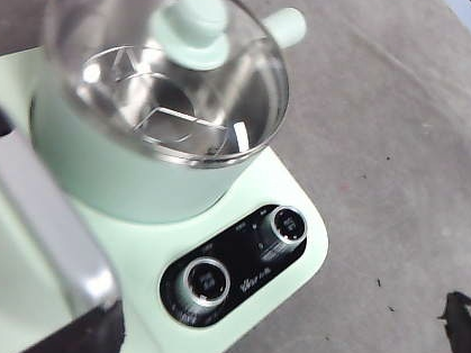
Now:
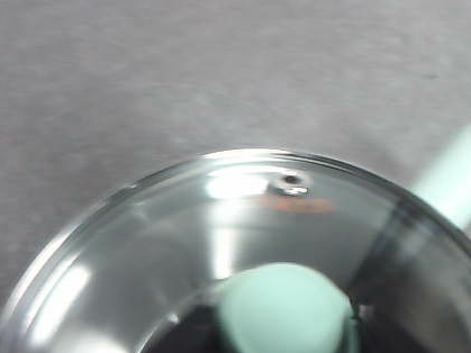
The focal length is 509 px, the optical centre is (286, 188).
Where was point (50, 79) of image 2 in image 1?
out of view
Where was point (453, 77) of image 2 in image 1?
[281, 7]
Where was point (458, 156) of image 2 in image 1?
[274, 17]
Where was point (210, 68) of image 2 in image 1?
out of view
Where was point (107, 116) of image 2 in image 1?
out of view
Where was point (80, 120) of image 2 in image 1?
out of view
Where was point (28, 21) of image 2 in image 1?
out of view
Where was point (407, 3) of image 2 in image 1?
out of view
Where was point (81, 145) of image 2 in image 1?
out of view
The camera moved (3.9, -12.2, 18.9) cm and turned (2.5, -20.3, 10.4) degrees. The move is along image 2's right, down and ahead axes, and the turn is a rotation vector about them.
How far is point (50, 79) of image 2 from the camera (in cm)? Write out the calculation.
Match in image 1: out of view, so can't triangulate
Estimated depth ~ 39.1 cm
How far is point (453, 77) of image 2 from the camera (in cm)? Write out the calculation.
Match in image 1: (281, 7)
Lens distortion: small
With the camera's turn undone = (281, 7) rotated by (-2.5, 20.3, -10.4) degrees = (433, 11)
Disparity in y = 11 - 77 = -66 px
Pixels from centre = 11 - 188 = -177 px
Depth = (focal length * move down - pixels from centre * move ahead) / disparity = (509 * (-12.2) - (-177) * 18.9) / (-66) = (-6209.8 - (-3345.3)) / (-66) = -2864.5 / (-66) = 43.4 cm
